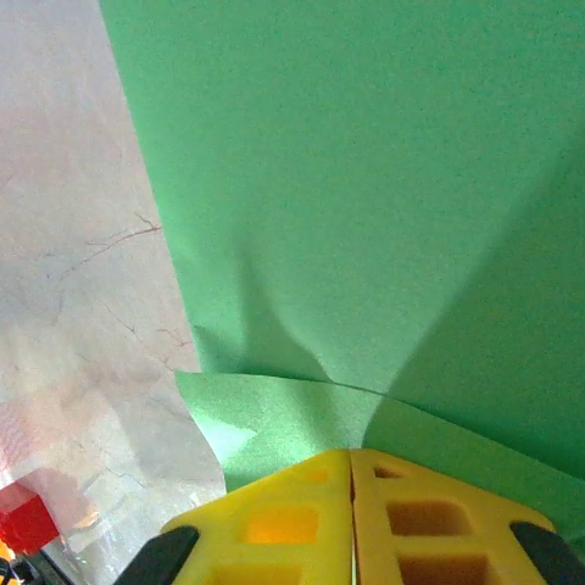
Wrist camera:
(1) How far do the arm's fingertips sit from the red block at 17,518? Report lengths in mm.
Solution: 311
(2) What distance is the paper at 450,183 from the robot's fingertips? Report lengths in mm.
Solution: 60
